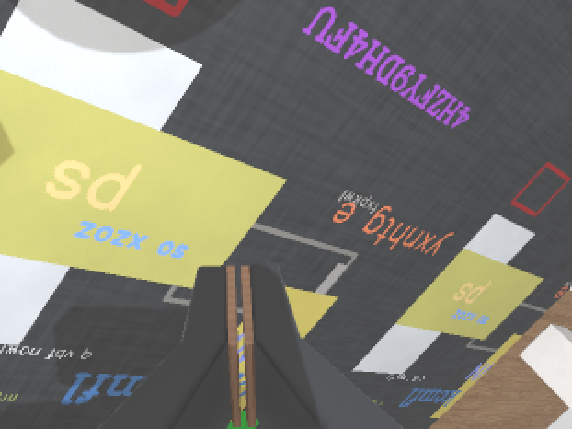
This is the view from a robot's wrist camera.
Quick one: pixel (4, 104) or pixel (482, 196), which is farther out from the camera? Pixel (482, 196).
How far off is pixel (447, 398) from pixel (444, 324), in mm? 155mm.
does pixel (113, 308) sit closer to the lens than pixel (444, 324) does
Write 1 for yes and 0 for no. 1
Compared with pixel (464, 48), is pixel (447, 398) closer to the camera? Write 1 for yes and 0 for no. 0
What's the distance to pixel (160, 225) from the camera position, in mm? 294mm.
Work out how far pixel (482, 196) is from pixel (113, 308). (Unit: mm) 247mm.
